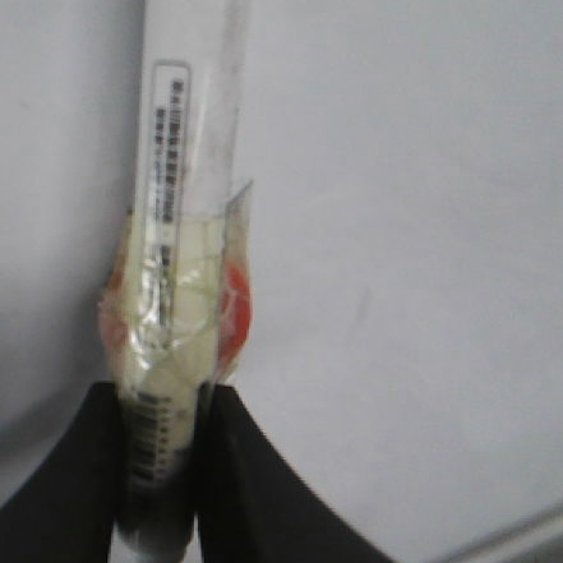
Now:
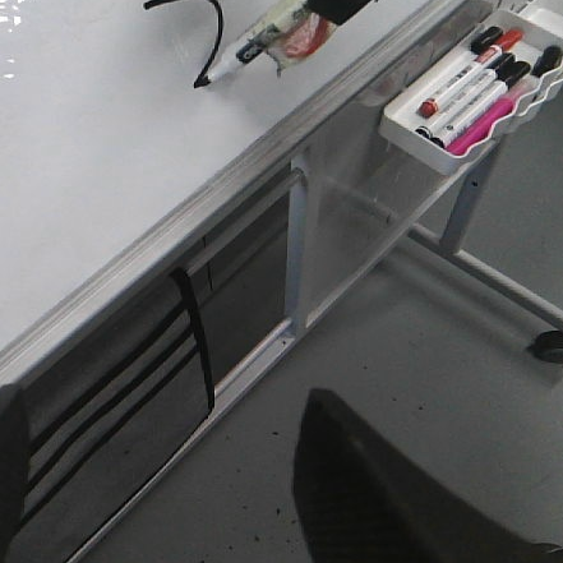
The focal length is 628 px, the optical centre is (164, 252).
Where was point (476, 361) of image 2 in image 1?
out of view
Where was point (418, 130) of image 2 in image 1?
out of view
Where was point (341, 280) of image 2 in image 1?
out of view
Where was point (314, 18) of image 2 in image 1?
moved
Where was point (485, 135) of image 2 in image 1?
out of view
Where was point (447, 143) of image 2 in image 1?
out of view
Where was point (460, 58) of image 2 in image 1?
out of view
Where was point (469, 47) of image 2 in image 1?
out of view
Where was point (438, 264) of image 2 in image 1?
out of view
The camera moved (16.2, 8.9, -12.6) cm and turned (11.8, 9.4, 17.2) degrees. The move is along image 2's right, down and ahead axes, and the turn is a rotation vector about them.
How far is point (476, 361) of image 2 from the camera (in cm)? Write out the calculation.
In image 1: out of view, so can't triangulate
Depth ~ 116.7 cm
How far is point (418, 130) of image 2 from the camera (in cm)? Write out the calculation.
In image 1: out of view, so can't triangulate
Depth ~ 57.2 cm
